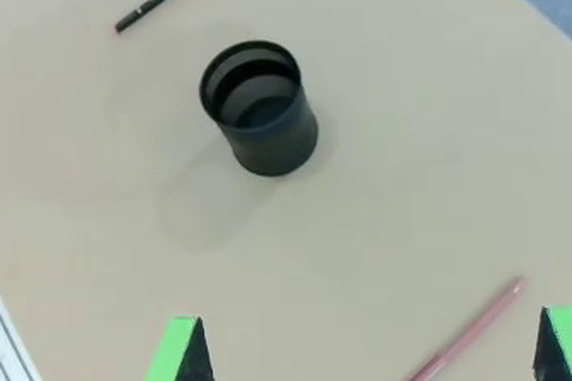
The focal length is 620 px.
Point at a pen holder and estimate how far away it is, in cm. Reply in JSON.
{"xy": [251, 85], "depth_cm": 54.0}
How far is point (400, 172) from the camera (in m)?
0.546
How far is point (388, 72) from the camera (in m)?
0.586
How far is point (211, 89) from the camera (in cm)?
50.0
